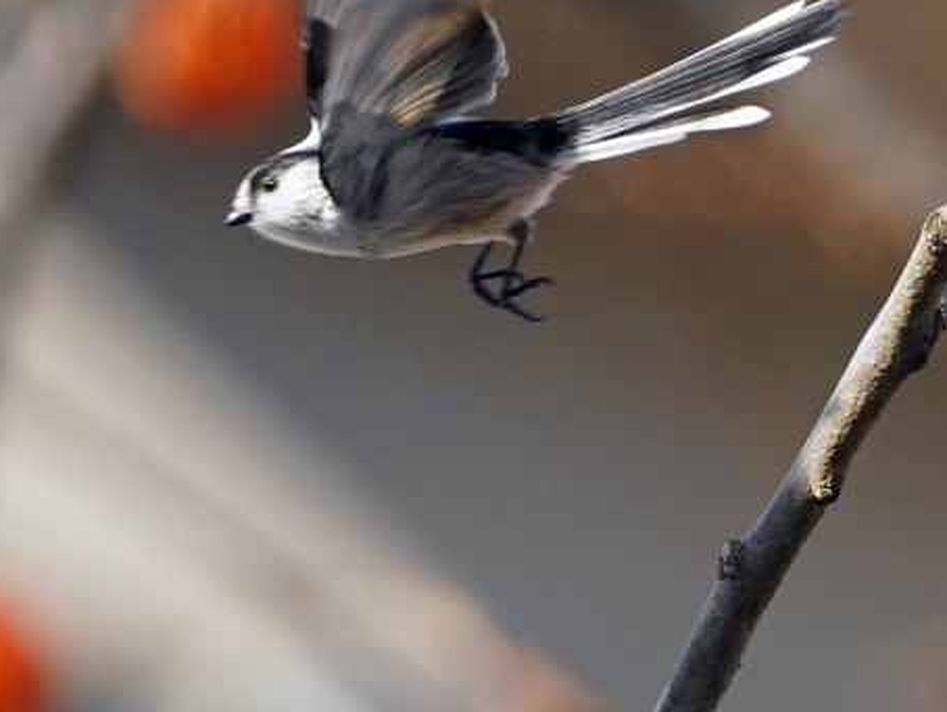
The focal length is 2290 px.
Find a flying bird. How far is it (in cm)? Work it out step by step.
Location: (447, 69)
Edge pixels: (238, 186), (829, 40)
Span in pixels = √((829 − 238)² + (186 − 40)²) = 609 px
Actual span ≈ 13.5 cm
Depth = focal length × actual span / span in pixels = 2290 × 13.5 / 609 = 50.8 cm
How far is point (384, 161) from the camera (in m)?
0.502
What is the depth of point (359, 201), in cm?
49.2
